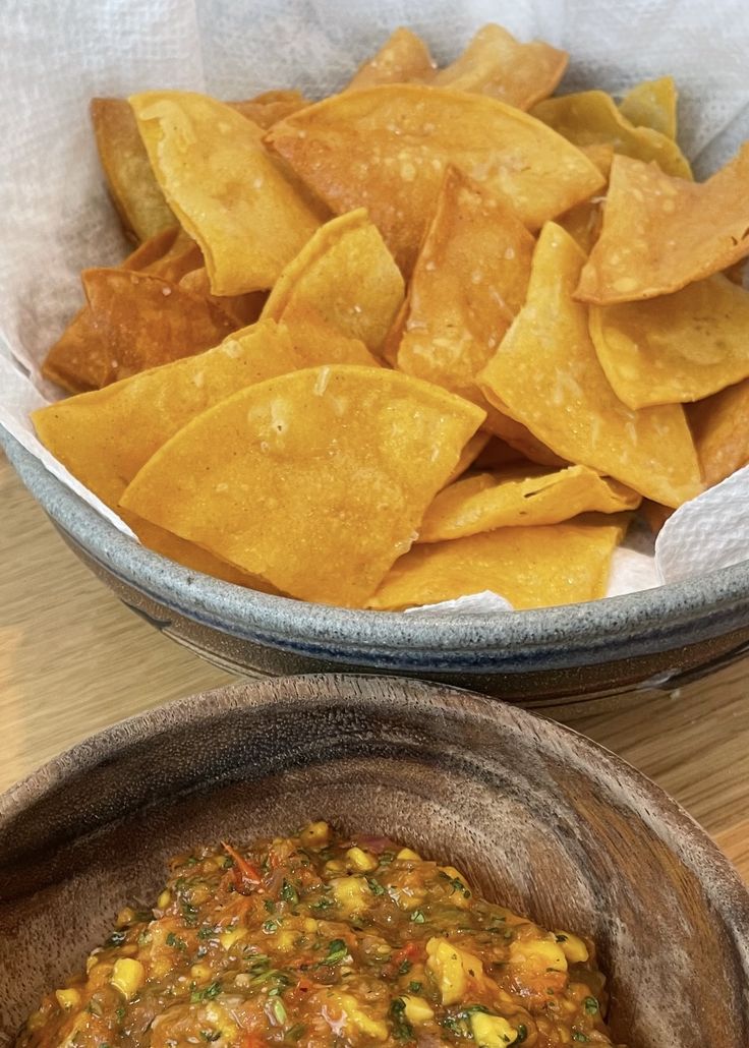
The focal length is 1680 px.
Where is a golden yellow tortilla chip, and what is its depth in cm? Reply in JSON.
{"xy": [309, 475], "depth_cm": 37.1}
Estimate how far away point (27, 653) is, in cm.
41.4
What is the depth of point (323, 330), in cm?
39.8
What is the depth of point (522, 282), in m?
0.410
